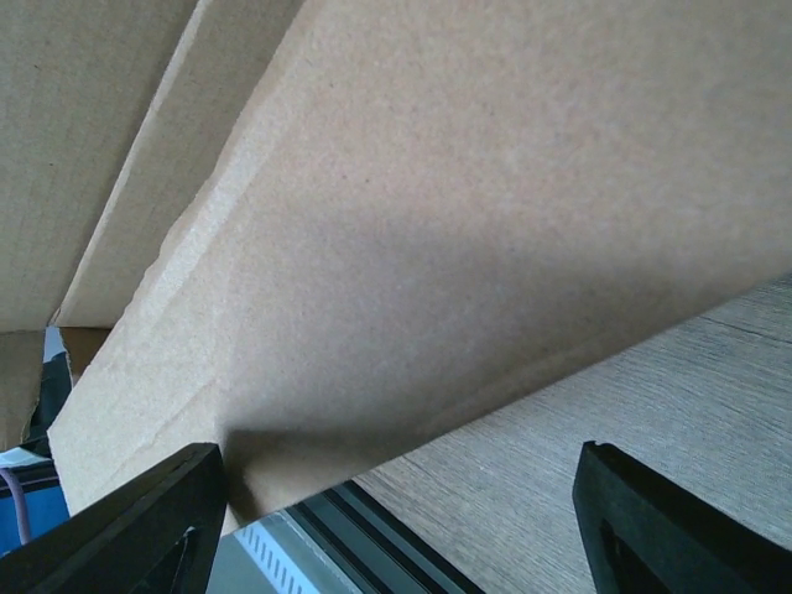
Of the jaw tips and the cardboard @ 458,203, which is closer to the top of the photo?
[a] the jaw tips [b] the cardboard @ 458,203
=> b
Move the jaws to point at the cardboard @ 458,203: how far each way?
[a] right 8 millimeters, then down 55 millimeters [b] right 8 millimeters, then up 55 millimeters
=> b
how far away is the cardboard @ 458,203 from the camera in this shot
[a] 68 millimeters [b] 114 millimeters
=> a
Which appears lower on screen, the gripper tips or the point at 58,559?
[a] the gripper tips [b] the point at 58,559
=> b
